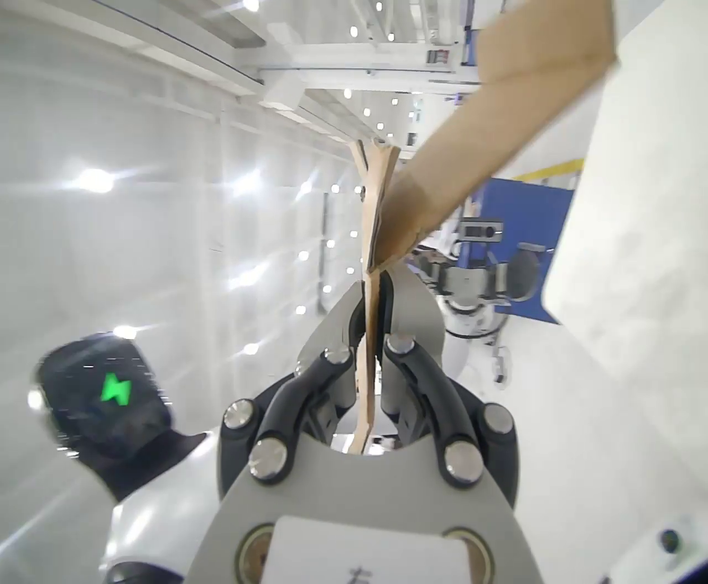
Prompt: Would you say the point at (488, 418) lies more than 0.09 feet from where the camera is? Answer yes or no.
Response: yes

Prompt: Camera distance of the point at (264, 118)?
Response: 14.8 feet

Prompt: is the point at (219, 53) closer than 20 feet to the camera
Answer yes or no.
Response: yes

